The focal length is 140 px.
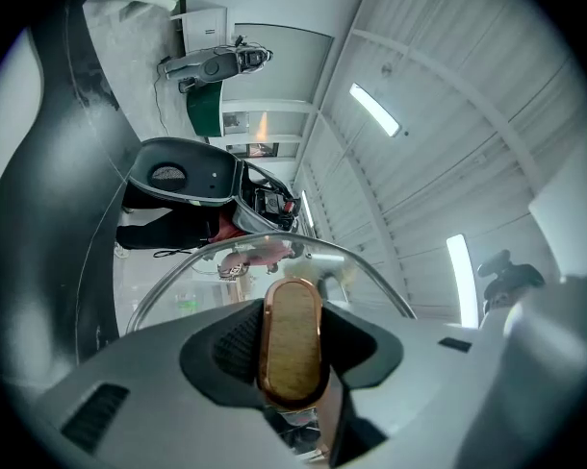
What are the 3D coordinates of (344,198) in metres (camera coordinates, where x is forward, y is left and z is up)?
(2.976, -1.090, 0.774)

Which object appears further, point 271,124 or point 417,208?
point 271,124

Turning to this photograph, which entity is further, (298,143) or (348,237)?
(298,143)

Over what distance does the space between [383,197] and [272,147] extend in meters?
3.436

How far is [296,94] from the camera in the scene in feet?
7.991

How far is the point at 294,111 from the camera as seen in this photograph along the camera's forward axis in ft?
9.290

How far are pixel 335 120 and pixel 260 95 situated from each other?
5.655 feet

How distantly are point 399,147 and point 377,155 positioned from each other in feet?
1.381

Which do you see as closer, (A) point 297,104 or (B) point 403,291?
(B) point 403,291

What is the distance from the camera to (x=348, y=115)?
2.201 m

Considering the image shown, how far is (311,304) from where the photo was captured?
9.4 cm

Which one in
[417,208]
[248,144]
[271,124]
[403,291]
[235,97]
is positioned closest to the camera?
[417,208]

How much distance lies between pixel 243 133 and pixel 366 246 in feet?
12.936

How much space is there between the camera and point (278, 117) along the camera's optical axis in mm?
2912

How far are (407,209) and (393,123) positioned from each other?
1.099 m

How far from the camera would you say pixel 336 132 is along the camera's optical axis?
2550 millimetres

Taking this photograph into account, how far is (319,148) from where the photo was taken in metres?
3.428

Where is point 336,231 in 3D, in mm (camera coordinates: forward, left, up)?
(3491, -1054, 80)

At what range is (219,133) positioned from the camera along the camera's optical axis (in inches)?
90.68

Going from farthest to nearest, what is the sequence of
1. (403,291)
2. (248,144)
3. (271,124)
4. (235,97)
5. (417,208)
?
(248,144)
(271,124)
(235,97)
(403,291)
(417,208)

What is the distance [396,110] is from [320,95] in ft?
6.552

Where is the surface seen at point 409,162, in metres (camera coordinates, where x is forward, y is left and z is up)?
(1.438, -1.481, 0.898)

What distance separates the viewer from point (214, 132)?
7.353 ft
